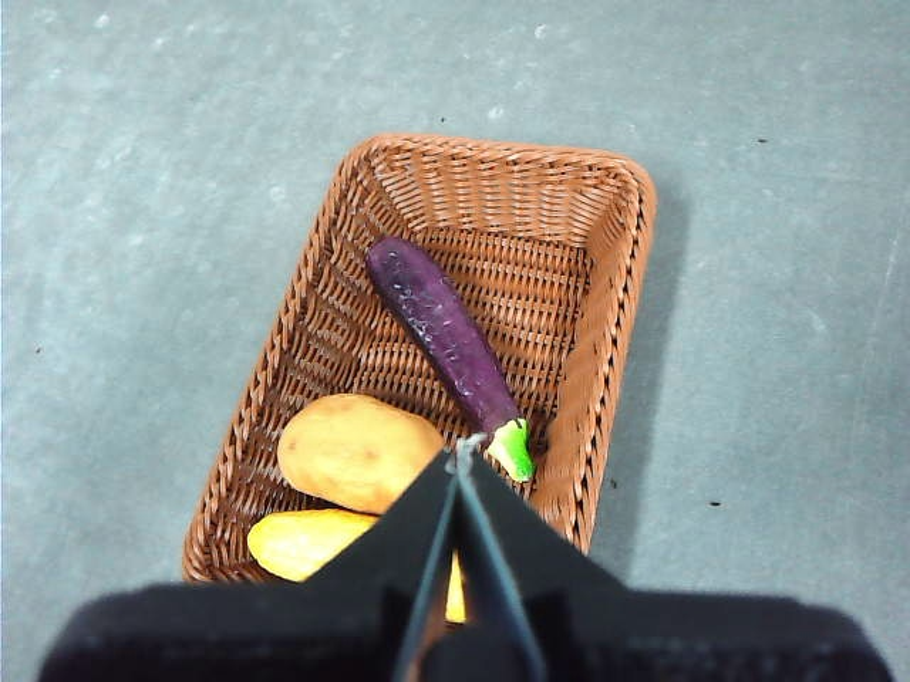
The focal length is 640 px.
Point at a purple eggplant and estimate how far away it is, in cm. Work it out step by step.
Location: (432, 326)
Endpoints: (381, 240), (528, 453)
Apparent size = √((528 - 381)² + (453 - 240)²) = 259 px
True size ≈ 15.1 cm
Depth = focal length · true size / apparent size = 640 · 15.1 / 259 = 37.3 cm
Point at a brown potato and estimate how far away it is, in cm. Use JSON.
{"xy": [354, 451], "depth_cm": 31.4}
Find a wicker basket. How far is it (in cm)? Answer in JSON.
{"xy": [613, 286], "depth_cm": 33.7}
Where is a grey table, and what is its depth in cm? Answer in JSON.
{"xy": [128, 213], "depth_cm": 49.0}
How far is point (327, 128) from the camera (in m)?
0.493
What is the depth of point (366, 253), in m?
0.406
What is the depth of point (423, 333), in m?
0.360
